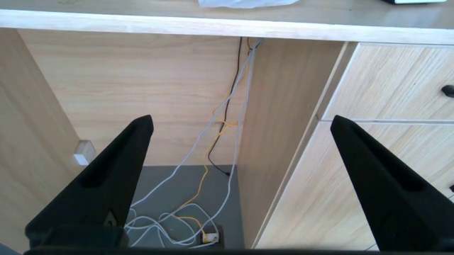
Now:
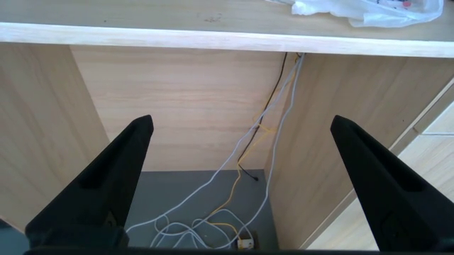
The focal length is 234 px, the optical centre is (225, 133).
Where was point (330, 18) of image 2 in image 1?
out of view
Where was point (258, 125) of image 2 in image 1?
[223, 119]
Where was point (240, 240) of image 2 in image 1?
[204, 234]
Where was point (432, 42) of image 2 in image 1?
[271, 20]
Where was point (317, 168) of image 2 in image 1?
[264, 161]
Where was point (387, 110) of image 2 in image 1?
[302, 97]
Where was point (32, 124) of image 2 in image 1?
out of view
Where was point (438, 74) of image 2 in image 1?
[328, 58]
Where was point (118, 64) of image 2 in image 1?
[74, 58]
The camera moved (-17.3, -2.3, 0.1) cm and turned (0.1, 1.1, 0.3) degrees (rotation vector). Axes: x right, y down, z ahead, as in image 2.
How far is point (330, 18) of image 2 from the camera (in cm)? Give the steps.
In image 1: out of view, so can't triangulate
Estimated depth: about 25.3 cm
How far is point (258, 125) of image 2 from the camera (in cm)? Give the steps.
In image 1: (223, 119)
Lens distortion: small
With the camera's turn undone = (223, 119) rotated by (-0.1, -1.1, -0.3) degrees = (218, 119)
Parallax in x = 218 - 258 = -40 px
Pixels from centre = 218 - 225 = -7 px
Depth = (focal length * move right - pixels from centre * move ahead) / parallax = (234 * (-17.3) - (-7) * 0.1) / (-40) = (-4048.2 - (-0.7)) / (-40) = -4047.5 / (-40) = 101.2 cm
